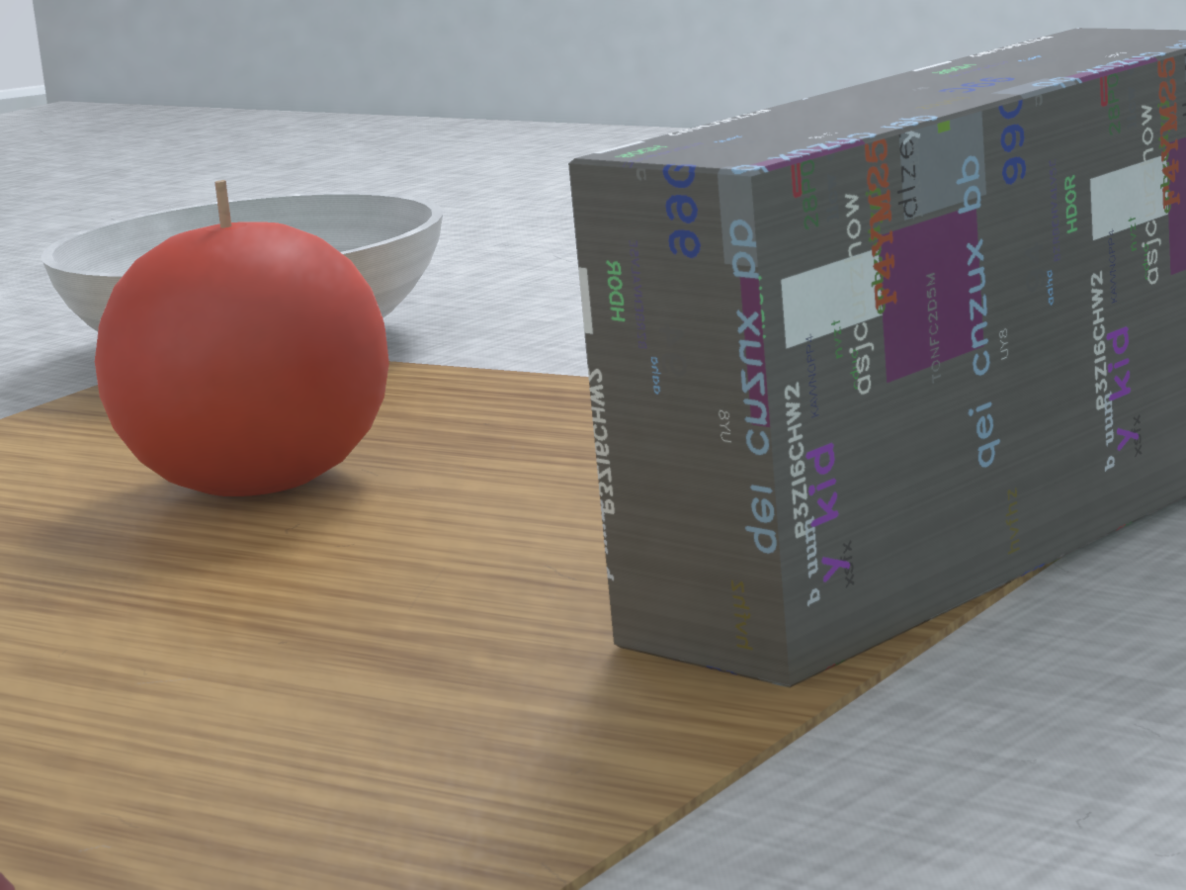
camera to the box at [885, 346] distance pls
Options: 18.9 inches | 30.8 inches
18.9 inches
Which one is farther, camera-wise: the point at [988, 117] or the point at [153, 430]?
Options: the point at [153, 430] | the point at [988, 117]
the point at [153, 430]
What's the depth to the point at [606, 643]?
Options: 11.8 inches | 33.3 inches | 19.8 inches
19.8 inches
Please tell me whether the point at [389, 303] or the point at [836, 696] is farther from the camera.
Options: the point at [836, 696] | the point at [389, 303]
the point at [389, 303]
Depth reading at the point at [244, 794]?
Options: 4.8 inches | 33.9 inches | 9.2 inches | 17.7 inches
17.7 inches
What's the depth to the point at [801, 607]?
Options: 18.6 inches | 39.6 inches
18.6 inches
